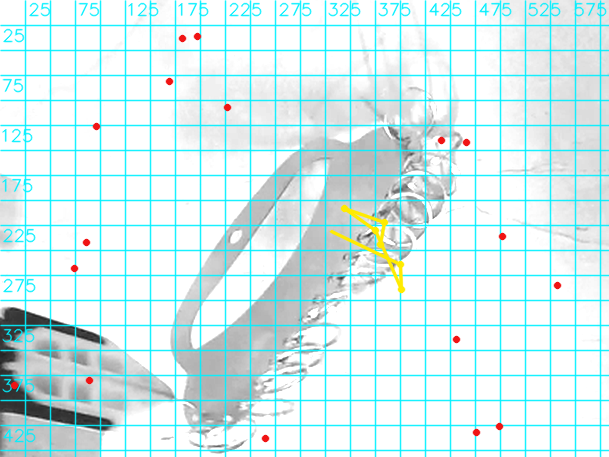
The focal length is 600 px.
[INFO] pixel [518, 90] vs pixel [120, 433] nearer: pixel [120, 433]
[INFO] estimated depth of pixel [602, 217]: 20.3 centimetres
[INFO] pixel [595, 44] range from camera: 21.7 centimetres
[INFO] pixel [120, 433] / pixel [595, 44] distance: 21.2 centimetres
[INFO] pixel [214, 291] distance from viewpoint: 31.3 centimetres
